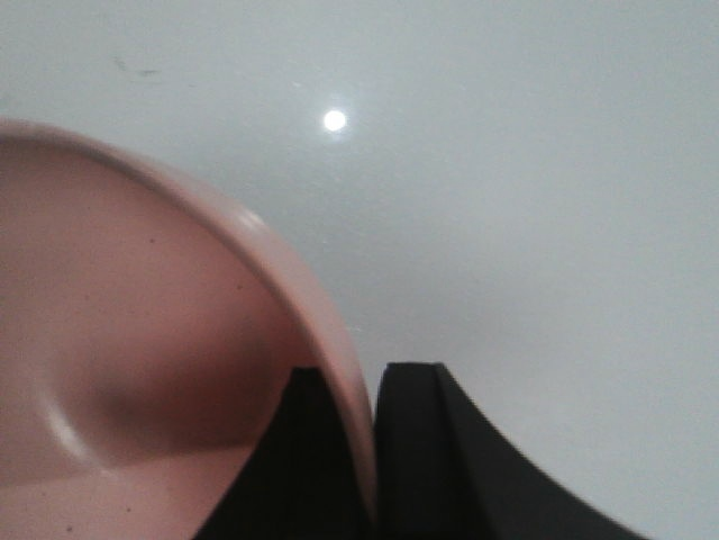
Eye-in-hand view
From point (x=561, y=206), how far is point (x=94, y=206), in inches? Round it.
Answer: 8 in.
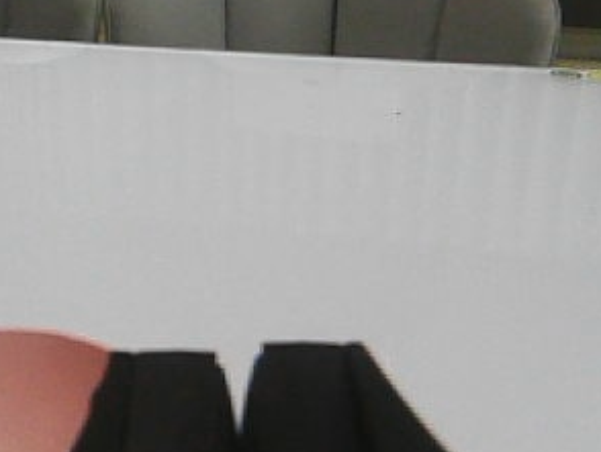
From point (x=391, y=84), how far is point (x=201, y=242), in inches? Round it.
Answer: 12 in.
